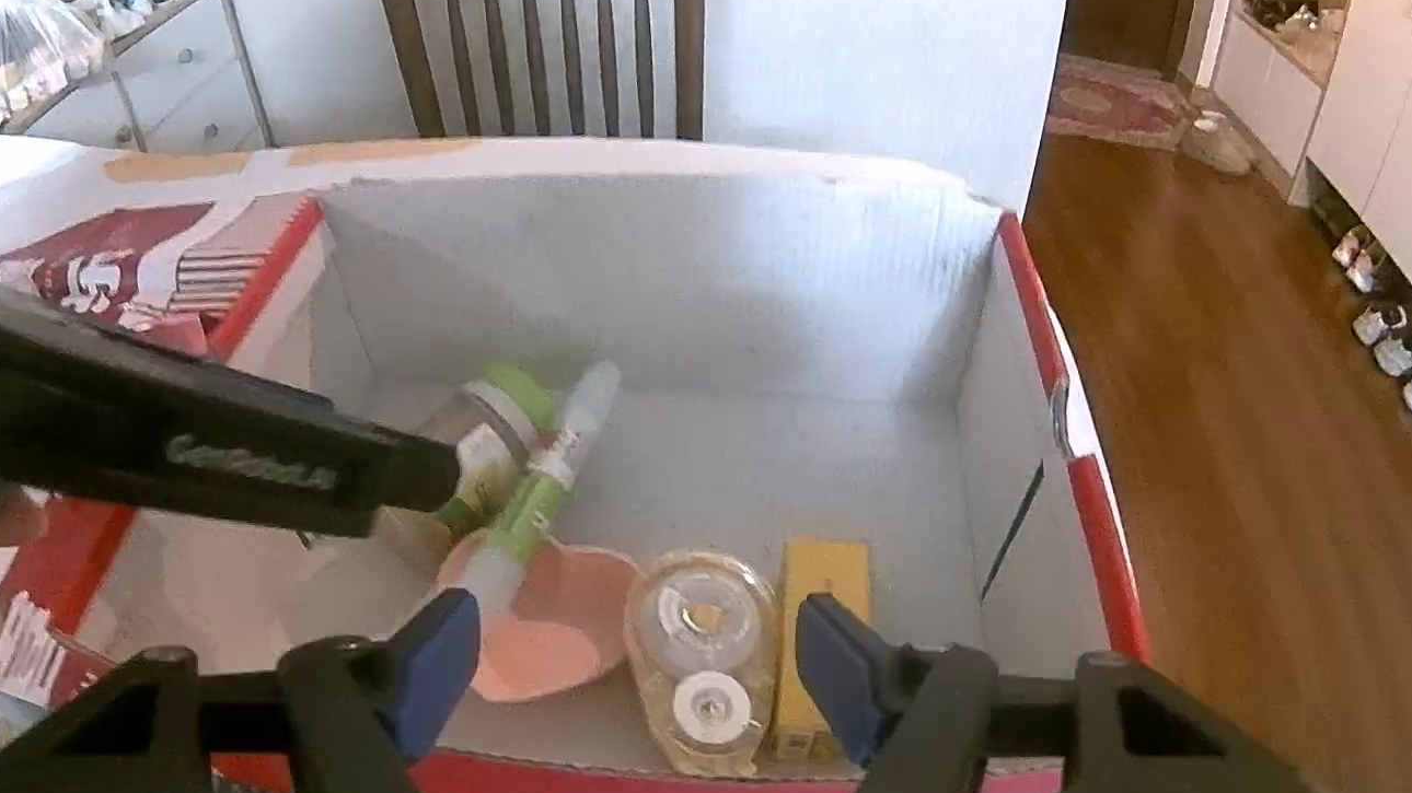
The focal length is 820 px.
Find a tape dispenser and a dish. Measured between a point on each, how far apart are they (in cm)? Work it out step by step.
Tape dispenser: pixel (703, 645), depth ≈ 24.2 cm
Dish: pixel (550, 634), depth ≈ 25.5 cm
Difference in the image plane ≈ 4.8 cm
Depth difference = 25.5 - 24.2 = 1.3 cm
Straight-line distance = √(difference in the image plane² + depth difference²) = √(4.8² + 1.3²) = 5.0 cm
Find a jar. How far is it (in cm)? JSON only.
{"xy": [484, 427], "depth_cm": 29.7}
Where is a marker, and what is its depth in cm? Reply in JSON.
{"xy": [539, 503], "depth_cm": 27.7}
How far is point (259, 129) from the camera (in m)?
1.212
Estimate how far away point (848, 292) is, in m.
0.309
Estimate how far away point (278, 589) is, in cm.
28.7
